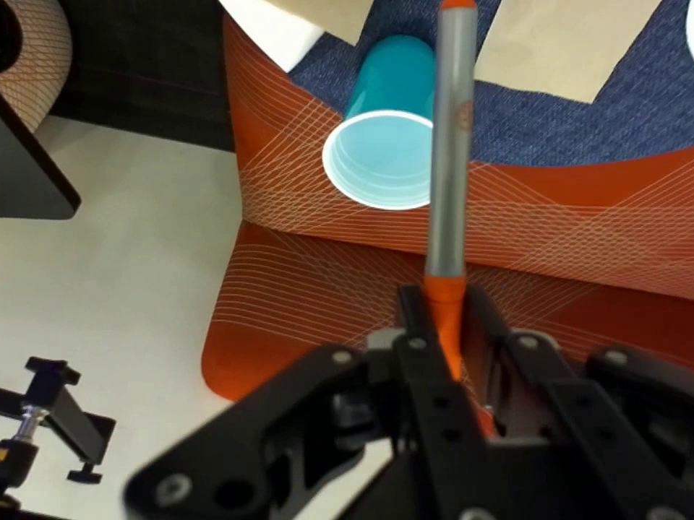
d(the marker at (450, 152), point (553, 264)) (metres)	1.006
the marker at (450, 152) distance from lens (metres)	0.155
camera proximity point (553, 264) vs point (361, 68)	point (361, 68)
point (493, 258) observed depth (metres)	1.084
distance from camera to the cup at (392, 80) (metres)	0.377
